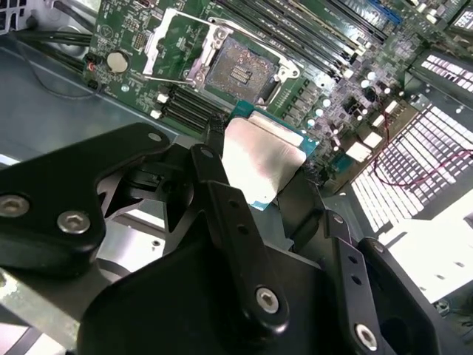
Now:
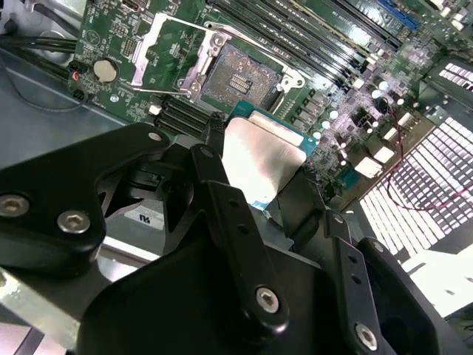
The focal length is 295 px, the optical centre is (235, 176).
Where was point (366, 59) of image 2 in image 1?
[355, 51]
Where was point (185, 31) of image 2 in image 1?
[190, 25]
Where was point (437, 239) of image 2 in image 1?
[417, 211]
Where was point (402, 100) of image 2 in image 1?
[389, 89]
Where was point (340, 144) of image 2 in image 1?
[333, 131]
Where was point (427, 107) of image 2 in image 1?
[412, 96]
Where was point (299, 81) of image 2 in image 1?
[295, 72]
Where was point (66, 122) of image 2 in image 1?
[82, 108]
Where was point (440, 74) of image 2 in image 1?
[422, 65]
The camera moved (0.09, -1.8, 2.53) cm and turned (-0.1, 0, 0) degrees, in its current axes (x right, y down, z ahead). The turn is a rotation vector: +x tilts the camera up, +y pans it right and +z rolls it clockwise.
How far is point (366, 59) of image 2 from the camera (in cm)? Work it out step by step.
In image 1: (355, 51)
Lens distortion: small
Corrected for the turn = (355, 51) rotated by (0.1, 0, 0) degrees = (355, 50)
Parallax in x = 355 − 366 = -11 px
Pixels from centre = 355 − 235 = 120 px
Depth = (focal length × move right − pixels from centre × move ahead) / parallax = (295 × 0.09 − 120 × 2.53) / (-11) = (26.55 − 303.6) / (-11) = -277.05 / (-11) = 25.2 cm
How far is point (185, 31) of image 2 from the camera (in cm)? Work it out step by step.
In image 1: (190, 25)
Lens distortion: small
Corrected for the turn = (190, 25) rotated by (0.1, 0, 0) degrees = (190, 24)
Parallax in y = 24 − 31 = -7 px, too small to triangulate
Depth ≈ 24.9 cm
